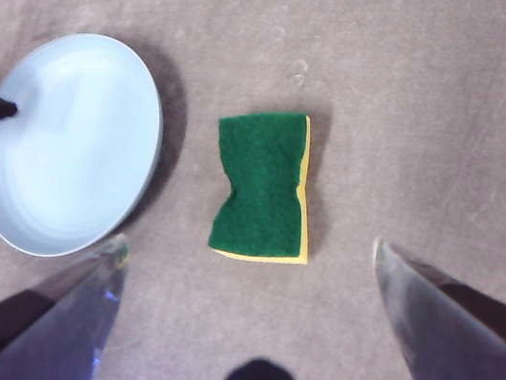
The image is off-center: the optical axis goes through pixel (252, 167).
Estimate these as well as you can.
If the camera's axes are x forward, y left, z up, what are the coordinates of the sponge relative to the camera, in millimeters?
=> (285, -5, -35)
